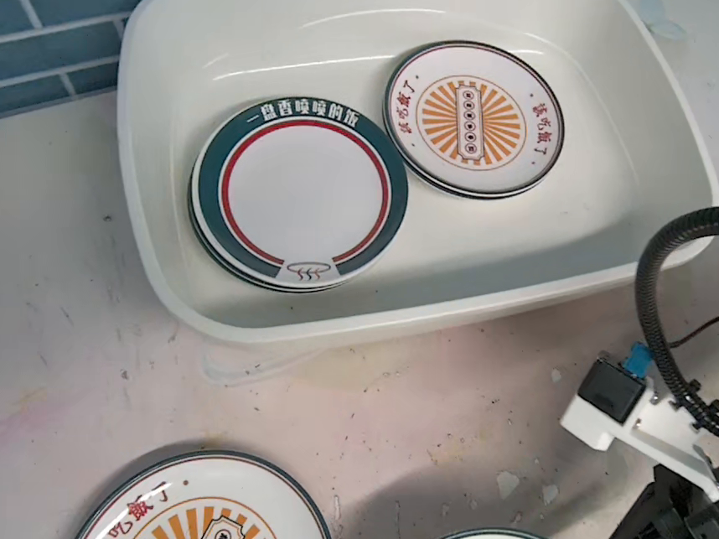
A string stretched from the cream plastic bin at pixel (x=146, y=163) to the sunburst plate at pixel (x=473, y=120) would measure 29.7 cm.
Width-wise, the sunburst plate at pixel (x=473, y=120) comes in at 17.9 cm.
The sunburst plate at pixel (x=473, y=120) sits 55.5 cm from the camera.
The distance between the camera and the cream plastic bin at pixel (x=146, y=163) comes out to 42.9 cm.
